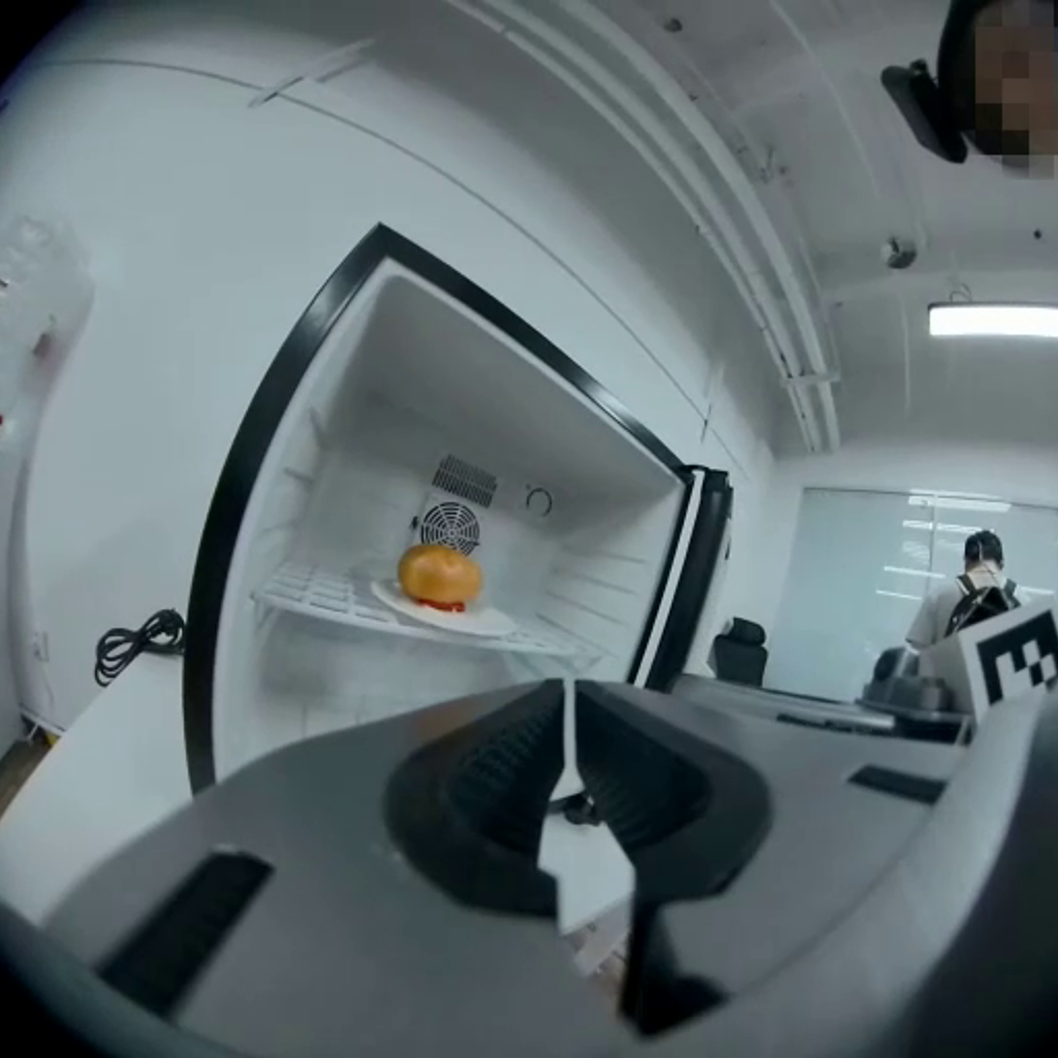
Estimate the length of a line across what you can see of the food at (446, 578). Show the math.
Physical size: about 7.9 cm
Endpoints: (399, 578), (480, 578)
Size in the image = 480 - 399 = 81 px
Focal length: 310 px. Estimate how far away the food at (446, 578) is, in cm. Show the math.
Depth = focal length * physical size / size in the image = 310 * 7.9 / 81 = 30.2 cm
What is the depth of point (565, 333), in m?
1.035
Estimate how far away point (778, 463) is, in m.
2.602
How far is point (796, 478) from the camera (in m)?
2.473
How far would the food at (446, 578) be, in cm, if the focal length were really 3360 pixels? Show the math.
Depth = focal length * physical size / size in the image = 3360 * 7.9 / 81 = 327.7 cm
